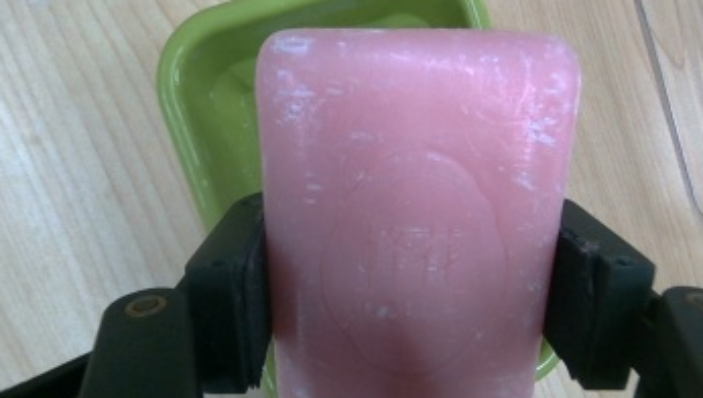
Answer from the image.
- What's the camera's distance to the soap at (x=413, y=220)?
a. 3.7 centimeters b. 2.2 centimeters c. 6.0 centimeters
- c.
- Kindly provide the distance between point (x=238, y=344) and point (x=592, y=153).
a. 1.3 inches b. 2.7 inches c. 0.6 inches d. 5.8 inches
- d.
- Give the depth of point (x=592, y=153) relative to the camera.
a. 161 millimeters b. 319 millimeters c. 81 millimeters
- a.
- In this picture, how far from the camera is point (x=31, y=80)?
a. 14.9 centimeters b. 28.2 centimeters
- a.
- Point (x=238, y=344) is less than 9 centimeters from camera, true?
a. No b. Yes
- b.
